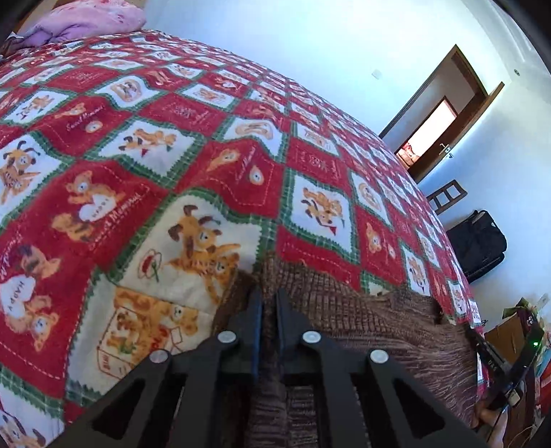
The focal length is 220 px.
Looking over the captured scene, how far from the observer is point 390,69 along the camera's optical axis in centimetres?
134.8

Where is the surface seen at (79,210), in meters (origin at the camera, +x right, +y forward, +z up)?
(-0.114, 0.090, 0.010)

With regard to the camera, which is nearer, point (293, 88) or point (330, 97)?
point (293, 88)

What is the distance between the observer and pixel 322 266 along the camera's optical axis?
156 millimetres

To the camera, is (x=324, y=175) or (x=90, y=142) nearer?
(x=90, y=142)

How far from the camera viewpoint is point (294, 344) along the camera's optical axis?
74mm

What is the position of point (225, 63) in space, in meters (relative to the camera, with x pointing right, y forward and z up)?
(-0.130, 0.476, 0.446)

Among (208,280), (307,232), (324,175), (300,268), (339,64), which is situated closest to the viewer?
(208,280)

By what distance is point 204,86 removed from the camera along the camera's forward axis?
0.29 m

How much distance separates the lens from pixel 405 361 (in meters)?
0.13

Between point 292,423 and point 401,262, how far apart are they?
0.23m

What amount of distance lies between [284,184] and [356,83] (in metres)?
1.85

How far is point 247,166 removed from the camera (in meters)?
0.18

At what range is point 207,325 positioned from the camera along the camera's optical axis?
0.303 ft

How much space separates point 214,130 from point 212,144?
30 mm

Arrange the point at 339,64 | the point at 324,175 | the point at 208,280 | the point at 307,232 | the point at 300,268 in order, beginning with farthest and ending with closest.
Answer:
the point at 339,64, the point at 324,175, the point at 307,232, the point at 300,268, the point at 208,280

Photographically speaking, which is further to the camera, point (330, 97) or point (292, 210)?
point (330, 97)

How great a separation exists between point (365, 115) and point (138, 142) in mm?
1987

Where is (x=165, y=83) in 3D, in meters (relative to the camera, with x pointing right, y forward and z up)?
(-0.154, 0.241, 0.207)

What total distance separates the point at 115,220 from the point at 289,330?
0.11m

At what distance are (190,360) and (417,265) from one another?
30.9 cm

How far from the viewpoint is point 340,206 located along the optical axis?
221 mm

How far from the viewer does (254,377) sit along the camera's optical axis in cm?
6.0
